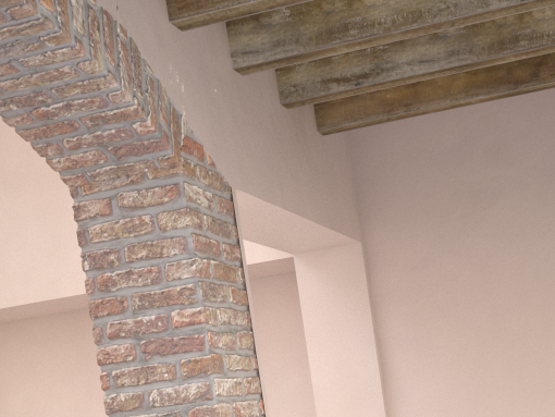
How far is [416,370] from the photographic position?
5268 millimetres

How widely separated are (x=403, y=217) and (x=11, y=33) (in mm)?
3022

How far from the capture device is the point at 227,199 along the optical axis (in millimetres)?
3635

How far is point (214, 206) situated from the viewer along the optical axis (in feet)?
11.5

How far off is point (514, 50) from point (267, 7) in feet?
4.00

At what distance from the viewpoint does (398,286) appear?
17.6ft

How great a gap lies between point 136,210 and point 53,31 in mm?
732

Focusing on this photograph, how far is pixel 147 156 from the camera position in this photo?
3269 mm

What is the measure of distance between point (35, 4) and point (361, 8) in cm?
147

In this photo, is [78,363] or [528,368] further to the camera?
[78,363]

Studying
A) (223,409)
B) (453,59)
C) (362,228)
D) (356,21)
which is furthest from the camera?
(362,228)

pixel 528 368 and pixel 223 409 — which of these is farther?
pixel 528 368

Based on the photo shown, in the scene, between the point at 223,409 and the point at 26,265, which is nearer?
the point at 223,409

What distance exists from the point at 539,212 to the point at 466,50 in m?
1.30

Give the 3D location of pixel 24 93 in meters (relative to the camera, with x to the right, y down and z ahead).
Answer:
(-0.70, -0.30, 3.02)

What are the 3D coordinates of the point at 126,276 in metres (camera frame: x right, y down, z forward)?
(-0.49, 0.22, 3.30)

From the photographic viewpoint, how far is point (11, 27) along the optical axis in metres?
2.71

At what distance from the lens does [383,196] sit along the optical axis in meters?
5.46

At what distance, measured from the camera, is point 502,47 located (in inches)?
164

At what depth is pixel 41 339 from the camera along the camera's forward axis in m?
6.81

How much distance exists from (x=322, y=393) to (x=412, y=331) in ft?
1.97

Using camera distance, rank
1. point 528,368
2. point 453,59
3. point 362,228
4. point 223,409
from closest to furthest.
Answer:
point 223,409
point 453,59
point 528,368
point 362,228

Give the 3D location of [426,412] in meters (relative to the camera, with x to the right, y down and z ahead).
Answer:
(0.79, 1.07, 5.22)
